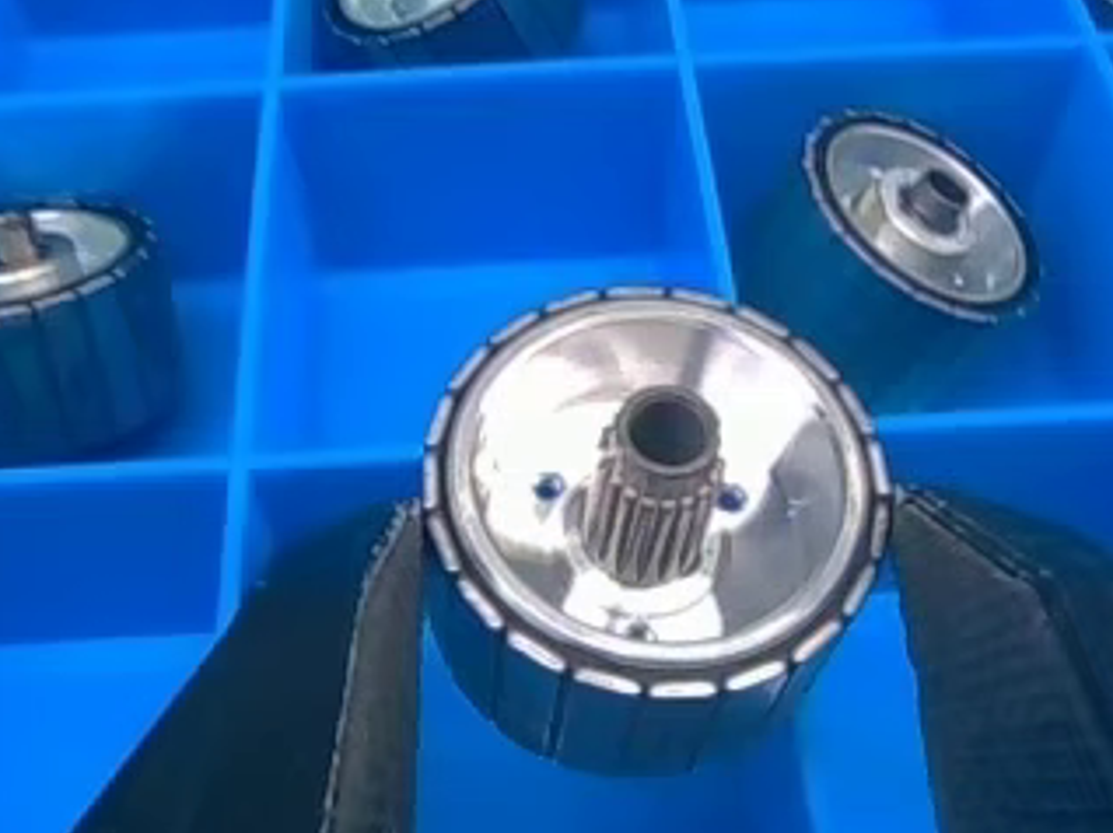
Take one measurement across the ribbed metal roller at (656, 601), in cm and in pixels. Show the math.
Real span ≈ 4.0 cm
Opposite edges: (656, 292), (656, 771)
Span in pixels = 771 - 292 = 479 px
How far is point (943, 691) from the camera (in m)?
0.092
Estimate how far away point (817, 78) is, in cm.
17.5
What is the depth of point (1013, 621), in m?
0.080
